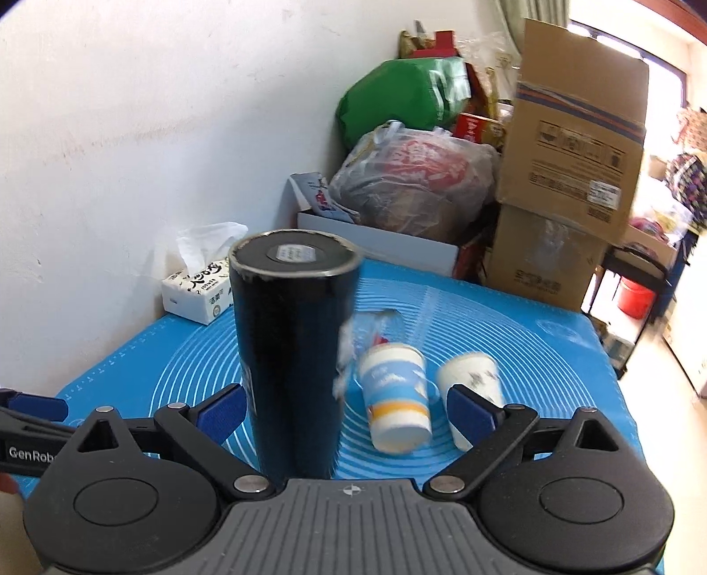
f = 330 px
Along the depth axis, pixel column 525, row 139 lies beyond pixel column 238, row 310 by 0.313 metres.
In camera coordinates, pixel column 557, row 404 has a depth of 0.327 metres.
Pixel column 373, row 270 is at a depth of 0.626 metres.
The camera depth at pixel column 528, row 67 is 0.405 metres.
